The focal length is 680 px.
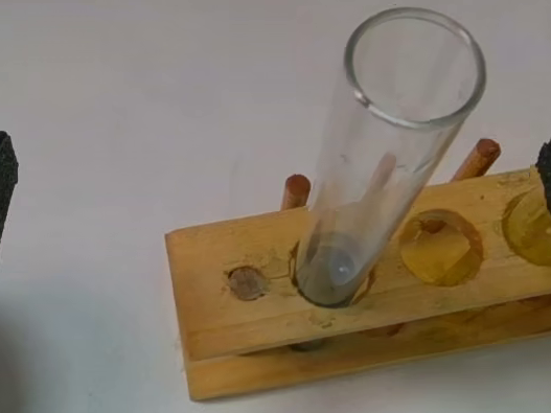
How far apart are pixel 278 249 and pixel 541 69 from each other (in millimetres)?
203

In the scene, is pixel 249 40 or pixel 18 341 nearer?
pixel 18 341

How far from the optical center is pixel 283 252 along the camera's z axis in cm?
18.5

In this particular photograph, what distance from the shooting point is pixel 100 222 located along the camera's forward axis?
0.920 ft

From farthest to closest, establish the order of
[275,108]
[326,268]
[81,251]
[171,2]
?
[171,2]
[275,108]
[81,251]
[326,268]

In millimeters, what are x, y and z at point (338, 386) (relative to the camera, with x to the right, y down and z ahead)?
(23, 68, 261)

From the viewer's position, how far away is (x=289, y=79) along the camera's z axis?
1.035ft

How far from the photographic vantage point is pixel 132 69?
0.313 meters

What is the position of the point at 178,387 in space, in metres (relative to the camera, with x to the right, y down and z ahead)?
(-0.037, 0.068, 0.256)

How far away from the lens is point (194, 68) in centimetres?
31.5

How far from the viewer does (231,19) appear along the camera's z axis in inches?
12.93

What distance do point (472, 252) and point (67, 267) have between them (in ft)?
0.526

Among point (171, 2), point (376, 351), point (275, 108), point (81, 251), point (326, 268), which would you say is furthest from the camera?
point (171, 2)

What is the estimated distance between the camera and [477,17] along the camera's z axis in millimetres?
338

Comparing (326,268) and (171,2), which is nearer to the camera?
(326,268)

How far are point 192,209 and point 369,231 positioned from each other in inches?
6.43

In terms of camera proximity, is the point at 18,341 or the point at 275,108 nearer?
the point at 18,341

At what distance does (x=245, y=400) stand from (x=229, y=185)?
8.9 centimetres

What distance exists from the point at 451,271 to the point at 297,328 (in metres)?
0.047

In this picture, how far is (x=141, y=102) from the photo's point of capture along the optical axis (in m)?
0.305

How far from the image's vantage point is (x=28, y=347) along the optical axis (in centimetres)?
25.8

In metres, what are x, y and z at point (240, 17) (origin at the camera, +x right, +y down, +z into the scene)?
(-0.017, -0.094, 0.329)

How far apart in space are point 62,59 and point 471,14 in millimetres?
202
